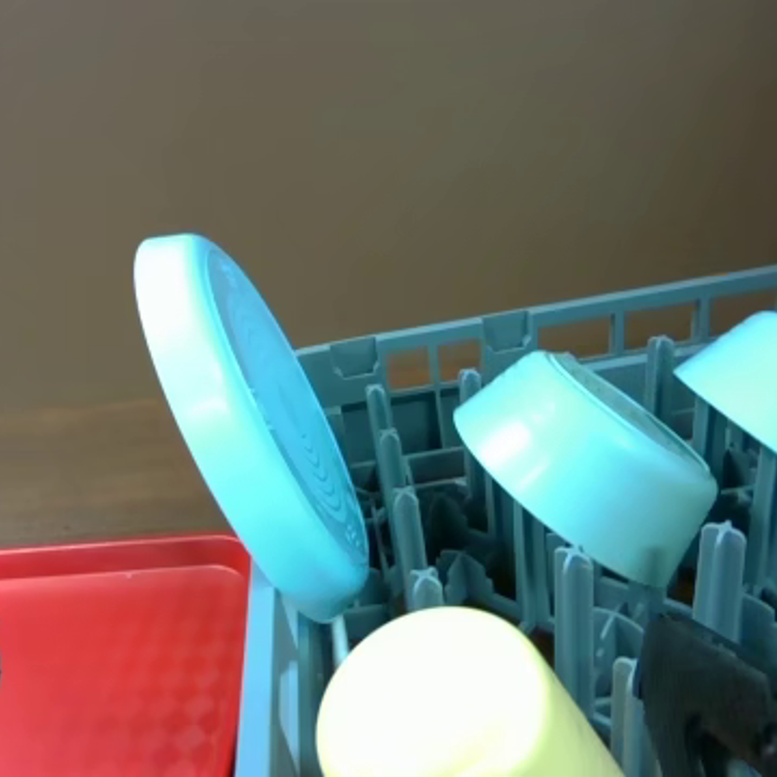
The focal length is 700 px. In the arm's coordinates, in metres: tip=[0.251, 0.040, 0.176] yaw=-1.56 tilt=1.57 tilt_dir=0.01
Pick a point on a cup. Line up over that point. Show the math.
Cup: pixel (454, 702)
Going straight down, the gripper lands: below the image
Gap right in the image ≈ 0.021 m
Gap up in the image ≈ 0.037 m
Image right, in the arm's axes = (cos(yaw), sin(yaw)) = (cos(-1.56), sin(-1.56)) = (0.011, -1.000)
Image up, in the arm's axes = (-sin(yaw), cos(yaw)) = (1.000, 0.011)
Move = gap right * image right + gap up * image up = 0.021 * (0.011, -1.000) + 0.037 * (1.000, 0.011) = (0.037, -0.021) m
New position = tip + move = (0.251, 0.040) + (0.037, -0.021) = (0.288, 0.019) m
Distance to move = sqrt(0.037^2 + (-0.021)^2) = 0.043 m
Lined up already (within 0.02 m)? 0.043 >= 0.02, so no
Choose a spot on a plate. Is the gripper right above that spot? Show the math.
Plate: pixel (249, 421)
Going straight down, the gripper lands: below the image
Gap right in the image ≈ -0.019 m
Gap up in the image ≈ 0.098 m
Image right, in the arm's axes = (cos(yaw), sin(yaw)) = (cos(-1.56), sin(-1.56)) = (0.011, -1.000)
Image up, in the arm's axes = (-sin(yaw), cos(yaw)) = (1.000, 0.011)
Move = gap right * image right + gap up * image up = -0.019 * (0.011, -1.000) + 0.098 * (1.000, 0.011) = (0.098, 0.020) m
New position = tip + move = (0.251, 0.040) + (0.098, 0.020) = (0.349, 0.060) m
Distance to move = sqrt(0.098^2 + 0.020^2) = 0.100 m
Lined up (within 0.02 m)? 0.100 >= 0.02, so no
